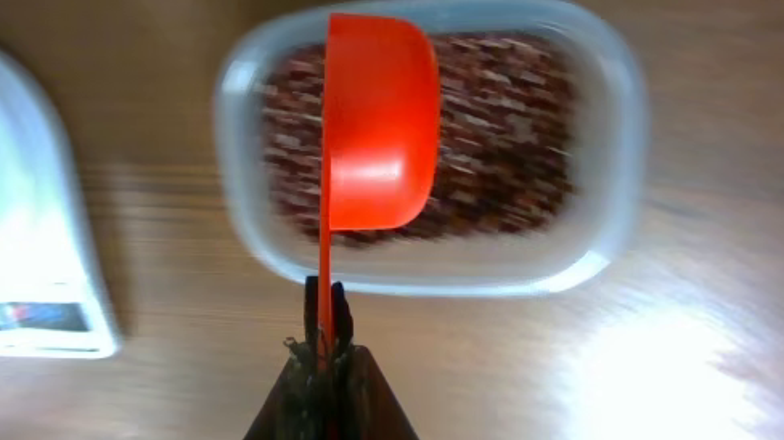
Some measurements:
With pixel columns counted from the left edge, is the centre column minus the scale at (2,294)'s column negative or positive? Answer: Positive
Hit the scale at (2,294) from its right side, as seen in the image: would it move toward the picture's middle? Answer: No
